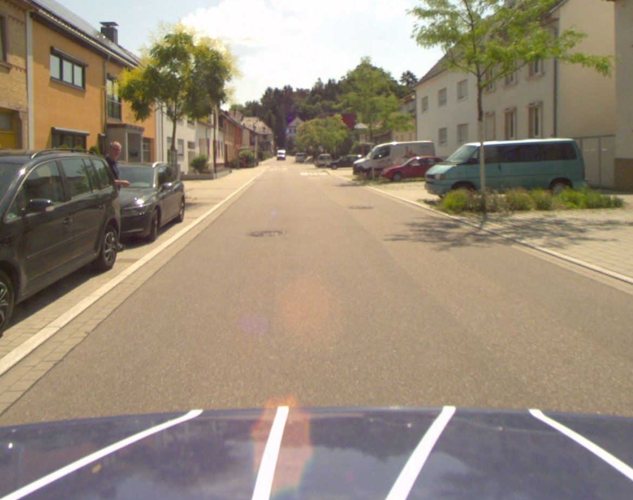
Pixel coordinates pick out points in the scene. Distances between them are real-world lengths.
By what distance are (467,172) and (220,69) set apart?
28.2 ft

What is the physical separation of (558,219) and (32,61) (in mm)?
17023

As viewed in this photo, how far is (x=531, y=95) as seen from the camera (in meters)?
23.2

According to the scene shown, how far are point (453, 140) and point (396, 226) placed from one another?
80.0 ft

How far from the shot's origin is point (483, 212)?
13018 millimetres

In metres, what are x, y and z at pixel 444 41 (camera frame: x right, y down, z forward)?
(3.22, -5.28, 12.00)

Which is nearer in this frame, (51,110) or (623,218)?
(623,218)

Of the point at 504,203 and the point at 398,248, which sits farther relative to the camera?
the point at 504,203

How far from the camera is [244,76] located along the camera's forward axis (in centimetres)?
1744

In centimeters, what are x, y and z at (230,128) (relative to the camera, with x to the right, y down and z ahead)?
(-1221, -1675, 6534)

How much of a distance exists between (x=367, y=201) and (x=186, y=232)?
8.58m

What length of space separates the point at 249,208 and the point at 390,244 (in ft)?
23.7

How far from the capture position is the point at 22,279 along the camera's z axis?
4533 mm

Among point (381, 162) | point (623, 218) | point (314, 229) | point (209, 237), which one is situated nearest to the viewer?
point (209, 237)

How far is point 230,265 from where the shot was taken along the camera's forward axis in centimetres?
773

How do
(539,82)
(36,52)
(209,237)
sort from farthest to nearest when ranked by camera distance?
(539,82) > (36,52) > (209,237)

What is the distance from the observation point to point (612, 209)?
1327 centimetres

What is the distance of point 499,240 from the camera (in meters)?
10.0

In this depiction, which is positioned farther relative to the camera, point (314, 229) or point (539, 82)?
point (539, 82)

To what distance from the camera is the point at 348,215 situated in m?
13.8

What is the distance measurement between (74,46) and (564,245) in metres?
19.3

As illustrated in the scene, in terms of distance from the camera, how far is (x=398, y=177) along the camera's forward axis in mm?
27563

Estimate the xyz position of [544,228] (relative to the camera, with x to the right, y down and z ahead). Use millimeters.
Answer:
(4893, -524, 11169)
